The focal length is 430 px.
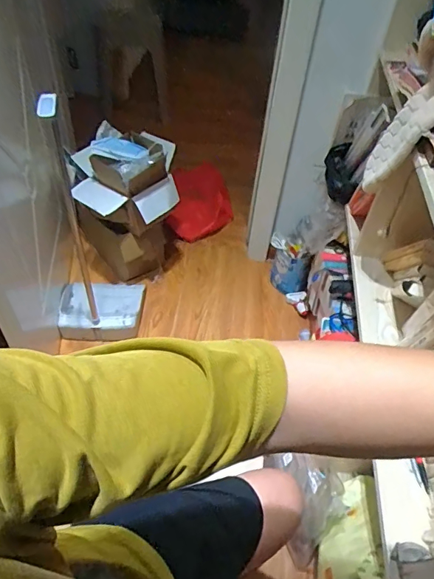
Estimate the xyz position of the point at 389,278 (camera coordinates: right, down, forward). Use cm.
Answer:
(42.1, -2.6, 105.9)

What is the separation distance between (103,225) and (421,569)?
120.4 centimetres

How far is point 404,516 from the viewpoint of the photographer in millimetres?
702

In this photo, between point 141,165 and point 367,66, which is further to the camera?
point 141,165

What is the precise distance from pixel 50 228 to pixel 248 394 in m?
1.318

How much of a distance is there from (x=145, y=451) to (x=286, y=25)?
3.835ft

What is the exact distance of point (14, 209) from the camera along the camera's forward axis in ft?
4.094

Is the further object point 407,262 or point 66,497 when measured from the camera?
point 407,262

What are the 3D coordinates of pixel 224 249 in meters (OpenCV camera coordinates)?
(0.030, -0.154, 1.655)

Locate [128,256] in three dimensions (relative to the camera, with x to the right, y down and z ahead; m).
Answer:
(-0.308, -0.115, 1.516)

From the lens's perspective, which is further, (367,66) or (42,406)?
(367,66)

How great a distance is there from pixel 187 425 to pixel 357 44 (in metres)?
1.154

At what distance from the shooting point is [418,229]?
0.860 metres

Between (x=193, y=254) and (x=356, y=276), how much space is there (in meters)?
0.753

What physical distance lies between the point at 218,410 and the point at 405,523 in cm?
61.5

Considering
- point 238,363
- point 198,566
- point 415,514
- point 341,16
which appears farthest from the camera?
point 341,16

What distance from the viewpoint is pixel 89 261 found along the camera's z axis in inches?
61.40

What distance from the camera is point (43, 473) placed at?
0.653 feet

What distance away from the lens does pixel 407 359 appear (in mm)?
254

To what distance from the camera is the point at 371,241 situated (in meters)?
1.038

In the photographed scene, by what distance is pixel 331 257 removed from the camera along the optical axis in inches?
51.91

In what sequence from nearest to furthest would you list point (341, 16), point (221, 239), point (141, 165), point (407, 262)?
point (407, 262)
point (341, 16)
point (141, 165)
point (221, 239)

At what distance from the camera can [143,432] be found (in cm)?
22.0
